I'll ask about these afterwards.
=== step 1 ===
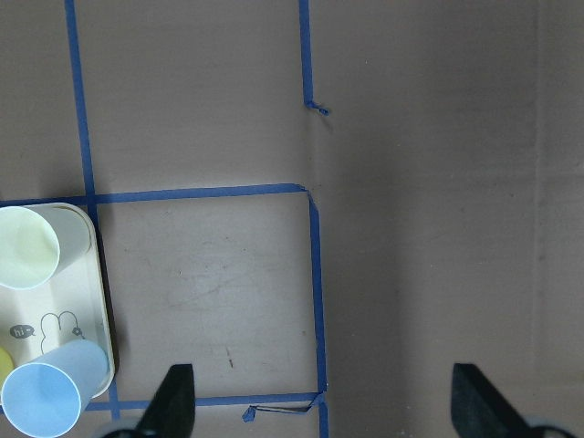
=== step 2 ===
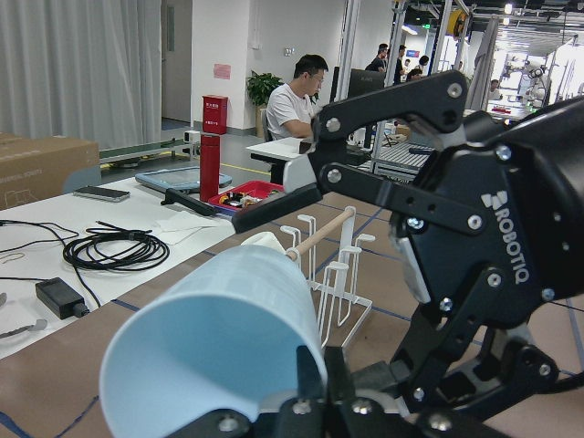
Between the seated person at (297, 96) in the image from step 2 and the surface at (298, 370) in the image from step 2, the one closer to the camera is the surface at (298, 370) in the image from step 2.
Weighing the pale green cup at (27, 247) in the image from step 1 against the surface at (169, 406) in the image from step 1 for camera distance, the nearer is the surface at (169, 406) in the image from step 1.
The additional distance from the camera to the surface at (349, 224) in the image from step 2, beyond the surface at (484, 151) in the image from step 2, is 21 inches.
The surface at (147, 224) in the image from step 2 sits 47 inches from the camera.
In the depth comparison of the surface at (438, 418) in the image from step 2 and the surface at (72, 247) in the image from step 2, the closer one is the surface at (438, 418) in the image from step 2.
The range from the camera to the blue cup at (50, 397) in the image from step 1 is 17 inches.
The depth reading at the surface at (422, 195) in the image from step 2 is 6 inches.
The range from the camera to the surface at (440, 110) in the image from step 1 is 17 inches.
